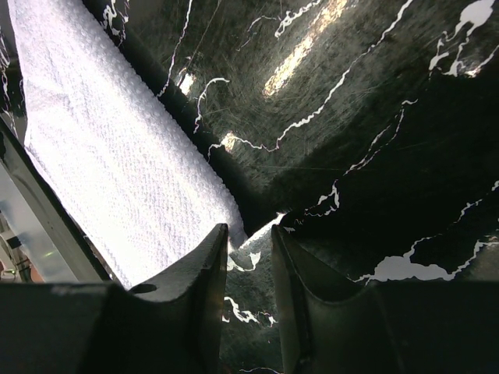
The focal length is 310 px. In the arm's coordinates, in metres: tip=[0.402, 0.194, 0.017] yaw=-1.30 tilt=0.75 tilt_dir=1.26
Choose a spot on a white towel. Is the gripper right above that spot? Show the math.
White towel: at (122, 167)
Going straight down, the gripper lands at: (261, 220)
Offset right in the image ~ -0.117 m
Offset up in the image ~ 0.001 m
Image right, in the arm's axes = (cos(yaw), sin(yaw)) = (cos(-1.30), sin(-1.30)) = (0.267, -0.964)
Image up, in the arm's axes = (-sin(yaw), cos(yaw)) = (0.964, 0.267)
Move = offset right * image right + offset up * image up = -0.117 * (0.267, -0.964) + 0.001 * (0.964, 0.267) = (-0.030, 0.113) m
New position = tip + move = (0.402, 0.194) + (-0.030, 0.113) = (0.372, 0.307) m
Distance to move = sqrt((-0.030)**2 + 0.113**2) = 0.117 m
Lined up (within 0.02 m)? 0.117 >= 0.02, so no
